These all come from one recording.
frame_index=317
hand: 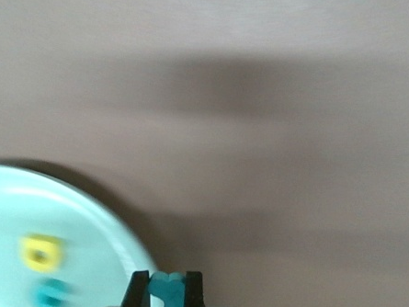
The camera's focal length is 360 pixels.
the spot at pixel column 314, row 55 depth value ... 0.189m
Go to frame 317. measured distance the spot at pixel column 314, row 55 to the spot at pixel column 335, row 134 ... 0.045m
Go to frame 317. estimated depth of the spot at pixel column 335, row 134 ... 0.200m
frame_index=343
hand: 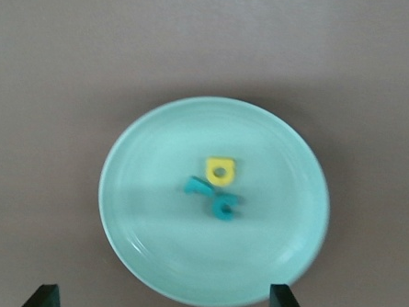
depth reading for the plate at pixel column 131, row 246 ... 0.331m
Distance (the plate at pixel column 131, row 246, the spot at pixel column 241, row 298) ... 0.113m
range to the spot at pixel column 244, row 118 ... 0.296m
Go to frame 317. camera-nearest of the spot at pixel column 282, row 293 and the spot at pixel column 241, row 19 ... the spot at pixel column 241, row 19
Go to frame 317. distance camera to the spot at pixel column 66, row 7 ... 0.191m
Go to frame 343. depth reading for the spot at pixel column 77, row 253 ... 0.362m
